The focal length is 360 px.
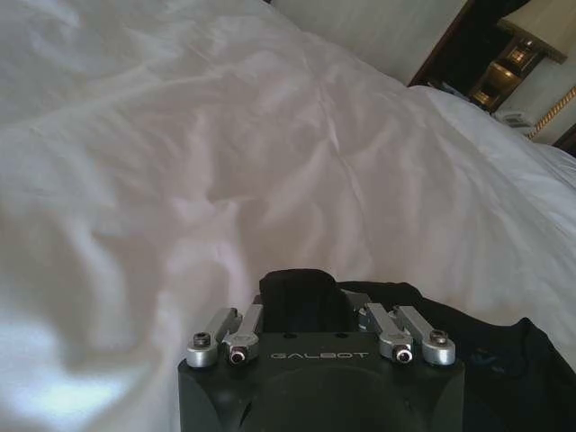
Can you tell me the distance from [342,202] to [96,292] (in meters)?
0.276

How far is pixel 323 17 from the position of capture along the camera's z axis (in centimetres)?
293.3

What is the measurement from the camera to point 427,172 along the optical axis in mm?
652

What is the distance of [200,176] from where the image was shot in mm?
325

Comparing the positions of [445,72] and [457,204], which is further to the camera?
[445,72]

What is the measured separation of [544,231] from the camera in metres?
0.746

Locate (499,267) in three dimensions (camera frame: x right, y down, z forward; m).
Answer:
(0.304, 0.068, 0.509)

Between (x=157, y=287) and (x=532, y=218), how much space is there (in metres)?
0.823

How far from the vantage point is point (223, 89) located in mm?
497

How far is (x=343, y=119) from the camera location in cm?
64.4

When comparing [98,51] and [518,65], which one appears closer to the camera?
[98,51]

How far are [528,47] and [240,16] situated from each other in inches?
76.57

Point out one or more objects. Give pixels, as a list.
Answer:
- black fabric [301,301]

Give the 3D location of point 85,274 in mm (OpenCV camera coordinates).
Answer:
(-116, 31, 203)

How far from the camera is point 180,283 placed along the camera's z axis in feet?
0.755

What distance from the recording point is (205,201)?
0.992ft

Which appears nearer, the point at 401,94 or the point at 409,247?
the point at 409,247

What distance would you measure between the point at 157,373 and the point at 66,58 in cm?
34.2
